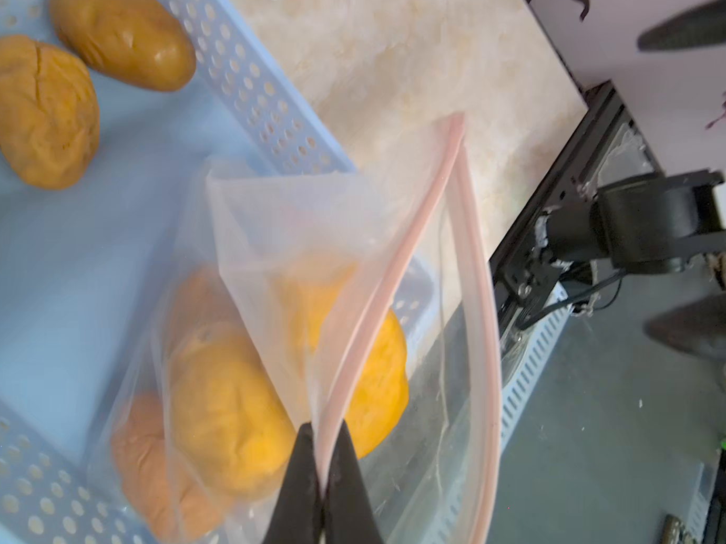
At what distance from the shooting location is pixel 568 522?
445 millimetres

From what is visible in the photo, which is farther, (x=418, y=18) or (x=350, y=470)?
(x=418, y=18)

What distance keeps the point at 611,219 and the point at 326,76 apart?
0.305 m

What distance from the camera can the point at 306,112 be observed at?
230 millimetres

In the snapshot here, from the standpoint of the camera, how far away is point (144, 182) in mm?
238

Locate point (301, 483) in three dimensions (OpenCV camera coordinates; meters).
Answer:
(-0.013, 0.040, 0.074)

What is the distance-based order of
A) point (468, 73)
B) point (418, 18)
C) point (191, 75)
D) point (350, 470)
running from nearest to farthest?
point (350, 470), point (191, 75), point (418, 18), point (468, 73)

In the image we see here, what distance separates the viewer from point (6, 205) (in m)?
0.194

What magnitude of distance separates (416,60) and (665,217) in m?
0.276

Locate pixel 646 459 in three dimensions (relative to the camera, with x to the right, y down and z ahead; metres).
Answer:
(0.365, 0.227, 0.537)

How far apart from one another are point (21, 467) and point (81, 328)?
0.247ft

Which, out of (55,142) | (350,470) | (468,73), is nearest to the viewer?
(350,470)

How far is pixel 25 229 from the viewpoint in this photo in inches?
7.82

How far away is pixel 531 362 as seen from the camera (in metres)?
0.440

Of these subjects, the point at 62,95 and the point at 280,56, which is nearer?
the point at 62,95

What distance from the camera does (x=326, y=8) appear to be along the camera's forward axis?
1.112 feet

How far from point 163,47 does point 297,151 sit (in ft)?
0.361

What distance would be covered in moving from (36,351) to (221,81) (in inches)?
8.46

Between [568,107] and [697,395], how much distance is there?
0.460 metres

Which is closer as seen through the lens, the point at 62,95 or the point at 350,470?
the point at 350,470

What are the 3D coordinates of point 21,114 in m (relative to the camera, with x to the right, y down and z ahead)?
(-0.186, -0.080, 0.164)

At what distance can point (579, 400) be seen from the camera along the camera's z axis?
47.6cm

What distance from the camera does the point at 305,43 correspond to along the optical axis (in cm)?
32.3
